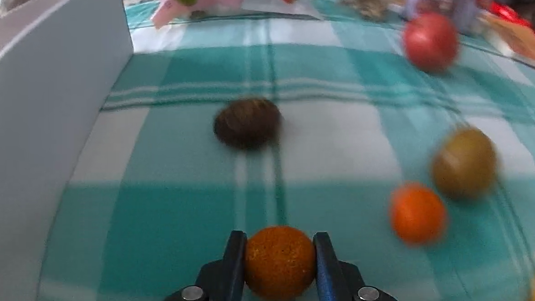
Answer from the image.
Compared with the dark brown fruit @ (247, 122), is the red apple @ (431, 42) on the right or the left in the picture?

right

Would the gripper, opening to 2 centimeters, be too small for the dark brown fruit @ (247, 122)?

yes

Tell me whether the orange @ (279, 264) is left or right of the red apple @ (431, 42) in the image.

left

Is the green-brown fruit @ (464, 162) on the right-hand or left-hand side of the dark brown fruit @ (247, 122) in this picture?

right

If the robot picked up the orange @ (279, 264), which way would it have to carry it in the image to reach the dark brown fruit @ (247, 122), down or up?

up

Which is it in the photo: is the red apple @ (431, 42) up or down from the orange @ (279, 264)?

up

